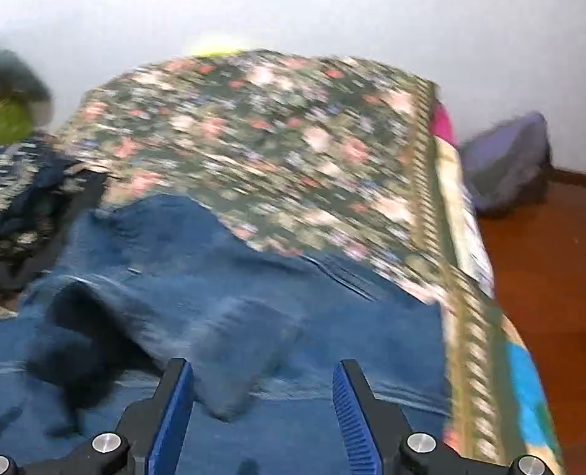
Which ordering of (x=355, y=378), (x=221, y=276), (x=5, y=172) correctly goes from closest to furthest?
(x=355, y=378) → (x=221, y=276) → (x=5, y=172)

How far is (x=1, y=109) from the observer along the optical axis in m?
1.28

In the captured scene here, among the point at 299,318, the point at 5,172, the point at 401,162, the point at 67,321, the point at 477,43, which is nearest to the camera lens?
the point at 67,321

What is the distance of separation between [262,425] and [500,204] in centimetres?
133.5

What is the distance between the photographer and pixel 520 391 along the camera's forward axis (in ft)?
0.85

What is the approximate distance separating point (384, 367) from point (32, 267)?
16.26 inches

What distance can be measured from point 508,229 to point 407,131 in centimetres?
84.3

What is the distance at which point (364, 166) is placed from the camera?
2.099ft

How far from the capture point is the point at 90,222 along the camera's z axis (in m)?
0.35

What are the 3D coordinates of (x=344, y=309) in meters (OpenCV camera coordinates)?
(0.037, 0.052, 0.271)

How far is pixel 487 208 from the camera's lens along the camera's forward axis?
1269 millimetres

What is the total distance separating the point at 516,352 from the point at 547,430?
8.3cm

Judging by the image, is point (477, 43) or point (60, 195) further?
point (477, 43)

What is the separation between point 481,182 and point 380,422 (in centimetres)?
136.7

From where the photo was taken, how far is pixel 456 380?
254 millimetres

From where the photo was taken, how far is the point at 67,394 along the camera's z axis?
0.19 m

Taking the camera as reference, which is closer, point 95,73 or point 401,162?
point 401,162

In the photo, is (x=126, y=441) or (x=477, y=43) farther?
(x=477, y=43)

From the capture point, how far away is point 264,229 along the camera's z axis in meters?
0.36

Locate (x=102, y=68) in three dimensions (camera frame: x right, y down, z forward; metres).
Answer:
(-0.803, -0.761, 1.400)

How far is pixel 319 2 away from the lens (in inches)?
47.84

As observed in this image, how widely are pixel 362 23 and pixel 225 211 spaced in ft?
3.97

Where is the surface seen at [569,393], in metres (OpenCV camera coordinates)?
(0.744, 0.378, 0.748)
